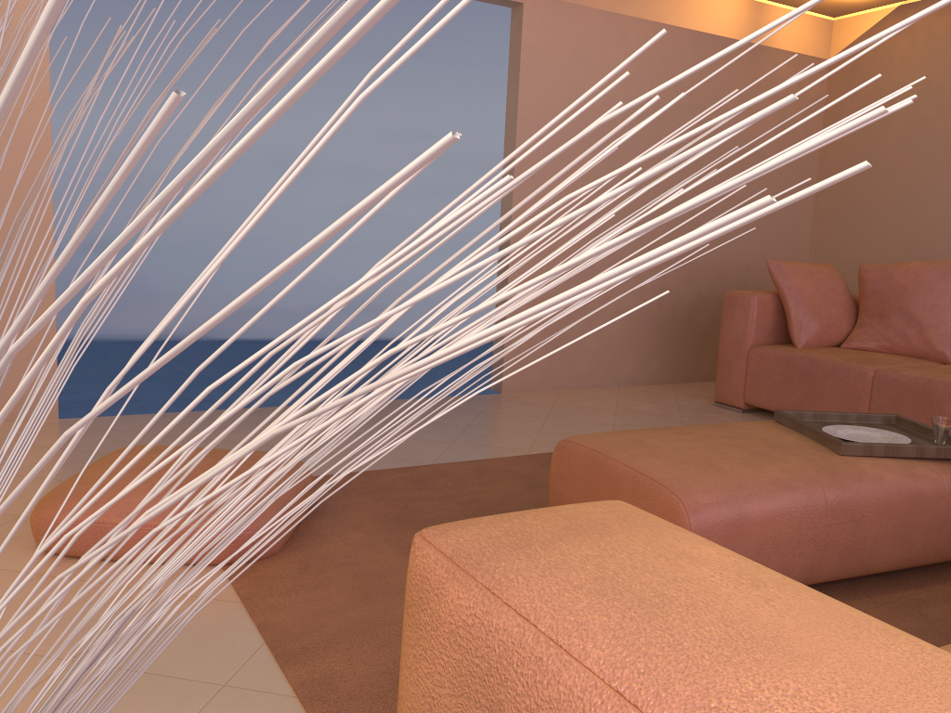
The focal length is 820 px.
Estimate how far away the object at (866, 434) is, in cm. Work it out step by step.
Opposite edges: (823, 431), (909, 438)
Actual size ≈ 25.7 cm
Size in pixels = √((909 − 823)² + (438 − 431)²) = 86 px
Distance from the camera = focal length × actual size ÷ size in pixels = 820 × 25.7 ÷ 86 = 245.0 cm
